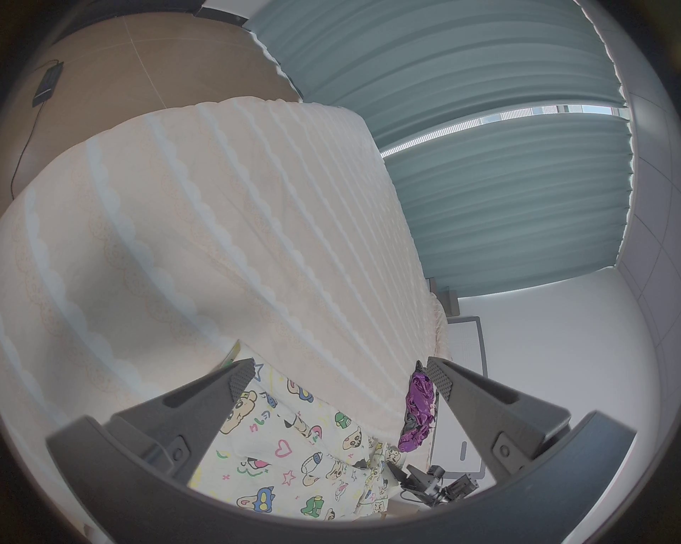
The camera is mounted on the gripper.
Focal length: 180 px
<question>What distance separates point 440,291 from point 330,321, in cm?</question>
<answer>Around 205.4 cm.</answer>
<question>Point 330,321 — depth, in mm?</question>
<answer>Around 304 mm.</answer>
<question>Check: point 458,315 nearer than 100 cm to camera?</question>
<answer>No.</answer>
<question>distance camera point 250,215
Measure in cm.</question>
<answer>Around 21.0 cm.</answer>
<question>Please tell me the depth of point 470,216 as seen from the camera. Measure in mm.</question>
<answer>Around 1307 mm.</answer>
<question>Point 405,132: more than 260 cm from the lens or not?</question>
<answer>No.</answer>
